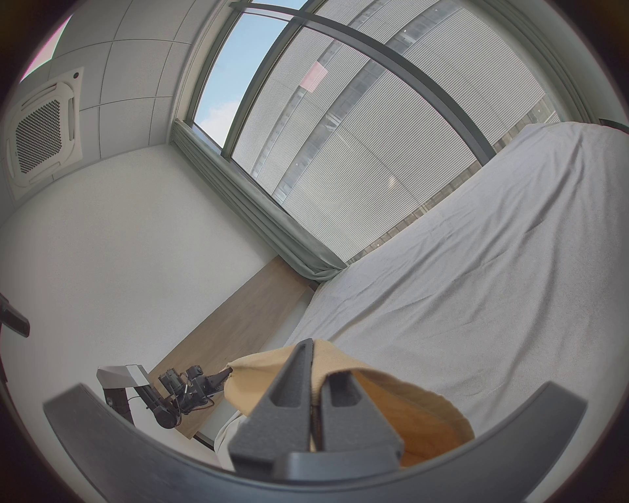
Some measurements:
Operator: Is the spot at pixel (248, 225) nearer than 3000 mm to the camera or not?
a: Yes
b: No
Robot: a
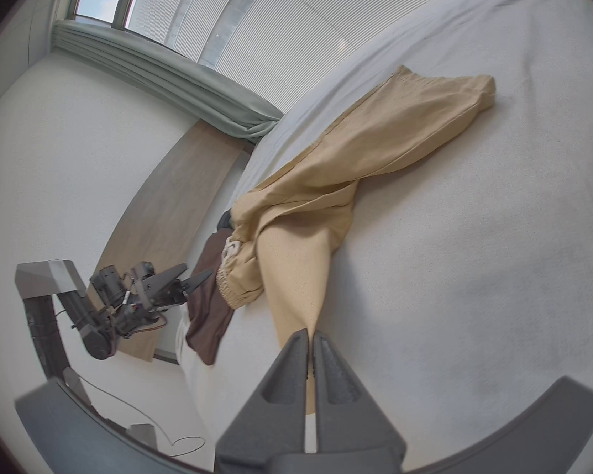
Operator: Is the spot at pixel (283, 233) nearer than 95 mm to the camera or not?
a: Yes
b: No
Robot: b
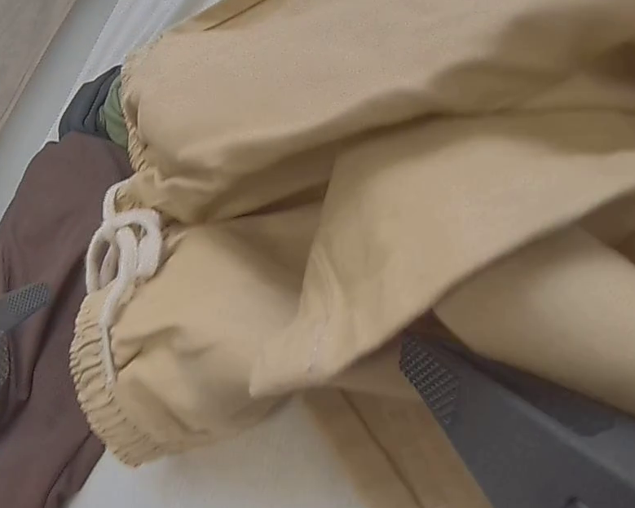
Operator: Is the spot at pixel (329, 435) nearer than 200 mm to the camera or not?
a: Yes
b: No
Robot: a
